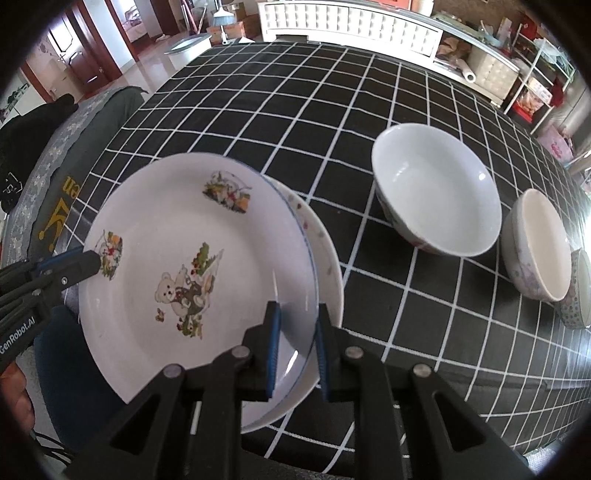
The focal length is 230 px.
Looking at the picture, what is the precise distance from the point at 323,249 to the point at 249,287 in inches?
1.93

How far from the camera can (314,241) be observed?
0.136 meters

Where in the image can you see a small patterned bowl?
(580, 295)

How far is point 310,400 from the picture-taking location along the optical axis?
0.139 metres

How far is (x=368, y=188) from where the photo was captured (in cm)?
19.0

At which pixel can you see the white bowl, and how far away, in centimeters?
(436, 192), 16.4 centimeters

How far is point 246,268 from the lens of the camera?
5.15 inches

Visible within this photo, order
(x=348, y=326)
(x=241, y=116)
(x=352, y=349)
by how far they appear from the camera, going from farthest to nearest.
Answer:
(x=241, y=116) > (x=348, y=326) > (x=352, y=349)

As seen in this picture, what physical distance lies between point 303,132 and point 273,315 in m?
0.192

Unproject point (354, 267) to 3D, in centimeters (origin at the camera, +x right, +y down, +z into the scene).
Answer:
(4.5, 1.3, 17.0)

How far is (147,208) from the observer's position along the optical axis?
13.4cm

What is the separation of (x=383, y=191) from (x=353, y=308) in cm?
8.6

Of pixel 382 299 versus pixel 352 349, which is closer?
pixel 352 349

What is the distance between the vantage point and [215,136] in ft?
0.732

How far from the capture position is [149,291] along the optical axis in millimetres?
136

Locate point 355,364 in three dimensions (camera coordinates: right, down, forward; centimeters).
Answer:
(2.1, 4.0, 7.0)

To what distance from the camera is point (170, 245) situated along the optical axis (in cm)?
13.9

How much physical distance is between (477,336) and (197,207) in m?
0.252

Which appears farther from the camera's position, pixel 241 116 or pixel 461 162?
pixel 241 116

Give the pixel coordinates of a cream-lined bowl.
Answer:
(543, 240)
